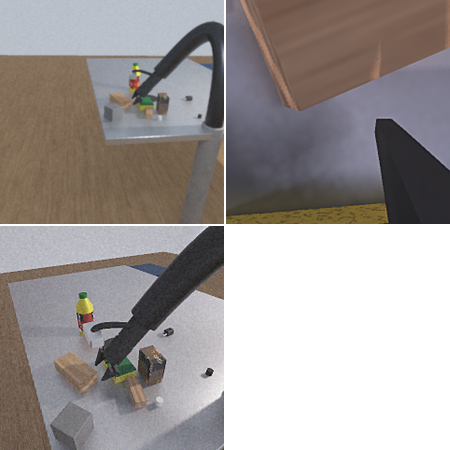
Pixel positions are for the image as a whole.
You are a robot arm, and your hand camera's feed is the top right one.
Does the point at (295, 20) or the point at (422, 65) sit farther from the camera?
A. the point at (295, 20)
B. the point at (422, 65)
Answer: B. the point at (422, 65)
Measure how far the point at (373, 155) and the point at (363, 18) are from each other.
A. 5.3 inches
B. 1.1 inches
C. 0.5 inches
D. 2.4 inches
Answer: D. 2.4 inches
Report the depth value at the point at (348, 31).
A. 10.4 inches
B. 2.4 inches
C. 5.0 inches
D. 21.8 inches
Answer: C. 5.0 inches
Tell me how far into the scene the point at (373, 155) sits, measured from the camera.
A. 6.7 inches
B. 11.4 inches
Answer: A. 6.7 inches
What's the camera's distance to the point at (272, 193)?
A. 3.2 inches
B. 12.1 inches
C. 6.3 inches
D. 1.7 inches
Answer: C. 6.3 inches
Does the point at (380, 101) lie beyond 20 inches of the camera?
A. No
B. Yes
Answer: A. No
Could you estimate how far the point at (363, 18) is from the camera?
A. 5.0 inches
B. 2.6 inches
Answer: A. 5.0 inches
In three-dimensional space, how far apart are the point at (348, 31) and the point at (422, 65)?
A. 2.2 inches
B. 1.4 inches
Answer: A. 2.2 inches
